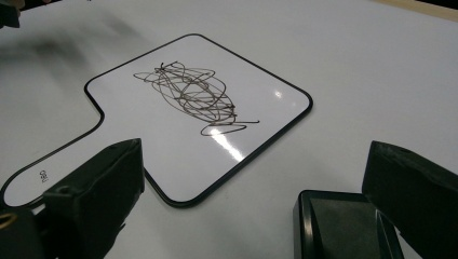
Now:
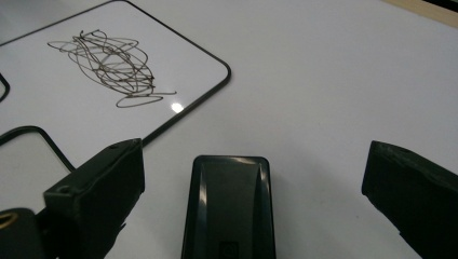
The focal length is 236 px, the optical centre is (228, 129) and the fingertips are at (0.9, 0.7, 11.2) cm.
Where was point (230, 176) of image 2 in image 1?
[345, 215]
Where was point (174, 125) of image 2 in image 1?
[260, 155]
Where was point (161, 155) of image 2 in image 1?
[250, 187]
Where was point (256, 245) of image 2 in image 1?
out of view
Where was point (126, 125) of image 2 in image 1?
[212, 153]
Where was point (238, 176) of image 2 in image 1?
[353, 215]
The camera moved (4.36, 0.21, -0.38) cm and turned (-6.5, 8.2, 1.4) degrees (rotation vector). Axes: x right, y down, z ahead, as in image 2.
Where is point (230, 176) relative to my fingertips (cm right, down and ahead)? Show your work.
Same point in image 1: (345, 215)
Lens distortion: small
Corrected for the turn = (345, 215) rotated by (6.5, -8.2, -1.4) degrees = (304, 180)
Parallax in x = 304 - 230 = 74 px
Pixels from centre = 304 - 228 = 76 px
Depth = (focal length · move right - pixels from centre · move ahead) / parallax = (236 · 4.36 - 76 · (-0.38)) / 74 = (1028.96 - (-28.88)) / 74 = 1057.84 / 74 = 14.3 cm
Right of the camera = (x - centre x) · depth / focal length = (230 - 228) · 14.3 / 236 = 0.1 cm
Down from the camera = (y - centre y) · depth / focal length = (176 - 129) · 14.3 / 236 = 2.8 cm
Offset = (right, down, depth) - fingertips = (0.1, 2.8, 14.3) - (0.9, 0.7, 11.2) = (-0.8, 2.1, 3.1) cm
Between the fingers? no
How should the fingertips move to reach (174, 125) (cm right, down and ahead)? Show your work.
Same point in image 1: (260, 155)
Lens distortion: small
Corrected for the turn = (260, 155) rotated by (6.5, -8.2, -1.4) degrees = (226, 128)
Parallax in x = 226 - 174 = 52 px
Pixels from centre = 226 - 228 = -2 px
Depth = (focal length · move right - pixels from centre · move ahead) / parallax = (236 · 4.36 - (-2) · (-0.38)) / 52 = (1028.96 - 0.76) / 52 = 1028.2 / 52 = 19.8 cm
Right of the camera = (x - centre x) · depth / focal length = (174 - 228) · 19.8 / 236 = -4.5 cm
Down from the camera = (y - centre y) · depth / focal length = (125 - 129) · 19.8 / 236 = -0.3 cm
Offset = (right, down, depth) - fingertips = (-4.5, -0.3, 19.8) - (0.9, 0.7, 11.2) = (-5.4, -1.0, 8.6) cm
Between the fingers? no
